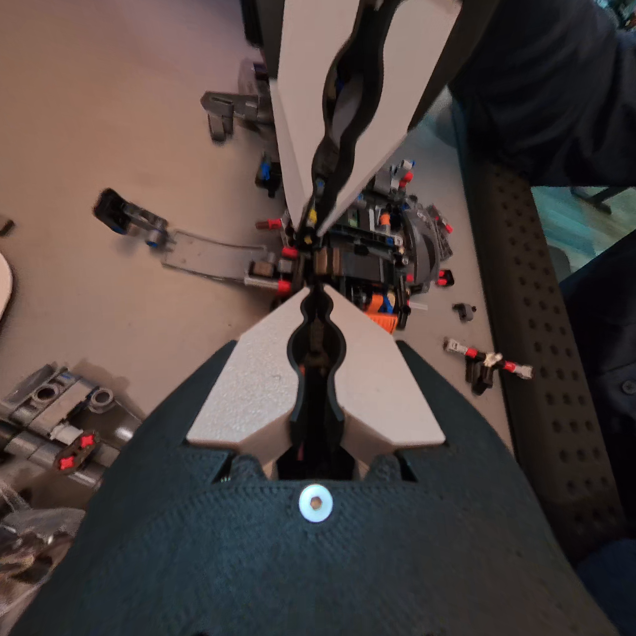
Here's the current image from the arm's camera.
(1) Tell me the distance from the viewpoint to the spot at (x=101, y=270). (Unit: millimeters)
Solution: I'd estimate 139 millimeters.
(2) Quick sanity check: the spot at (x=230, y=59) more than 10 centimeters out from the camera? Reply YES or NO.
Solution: YES.
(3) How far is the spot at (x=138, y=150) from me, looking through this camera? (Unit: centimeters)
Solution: It's about 16.4 centimeters away.
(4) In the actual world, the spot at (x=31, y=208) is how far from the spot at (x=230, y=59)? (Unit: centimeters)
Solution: Looks like 18.7 centimeters.
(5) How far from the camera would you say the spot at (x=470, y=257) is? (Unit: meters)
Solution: Estimated at 0.268 meters.
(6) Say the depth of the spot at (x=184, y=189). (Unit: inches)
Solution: I'd estimate 6.7 inches.
